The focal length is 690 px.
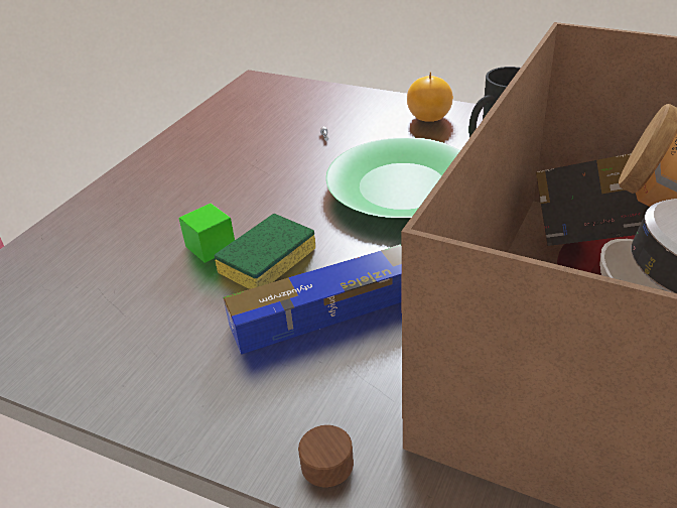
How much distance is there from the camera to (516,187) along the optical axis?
0.71 meters

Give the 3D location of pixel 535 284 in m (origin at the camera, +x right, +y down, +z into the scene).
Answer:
(0.117, 0.018, 0.403)

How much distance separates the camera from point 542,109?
0.74 meters

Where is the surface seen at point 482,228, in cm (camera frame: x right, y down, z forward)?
(12.9, -2.3, 61.1)

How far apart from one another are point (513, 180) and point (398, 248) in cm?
13.5

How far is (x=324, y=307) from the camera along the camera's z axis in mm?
666

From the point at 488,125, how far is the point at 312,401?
0.919 feet

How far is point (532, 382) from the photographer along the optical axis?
17.72 inches

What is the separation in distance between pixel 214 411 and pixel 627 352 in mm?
356

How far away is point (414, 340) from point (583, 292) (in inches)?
5.17

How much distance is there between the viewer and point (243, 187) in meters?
0.90

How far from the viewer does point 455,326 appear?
0.45 metres

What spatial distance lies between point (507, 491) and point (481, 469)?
0.03 m

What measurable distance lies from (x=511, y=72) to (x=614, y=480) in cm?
58.5

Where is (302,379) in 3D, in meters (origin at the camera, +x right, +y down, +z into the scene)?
(-0.033, 0.115, 0.629)

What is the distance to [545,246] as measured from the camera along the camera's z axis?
758 mm

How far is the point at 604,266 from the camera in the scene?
20.52 inches

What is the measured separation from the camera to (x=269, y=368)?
64.3 cm
